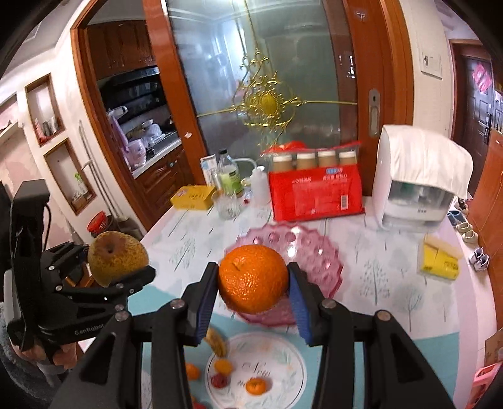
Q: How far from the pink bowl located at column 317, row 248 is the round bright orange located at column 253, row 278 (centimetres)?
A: 38.5 centimetres or so.
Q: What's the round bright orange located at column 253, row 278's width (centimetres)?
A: Somewhere near 4.2 centimetres.
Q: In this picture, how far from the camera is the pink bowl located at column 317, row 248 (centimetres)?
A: 44.8 centimetres, roughly.
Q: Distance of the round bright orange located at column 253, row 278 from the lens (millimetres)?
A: Somewhere near 101 millimetres.
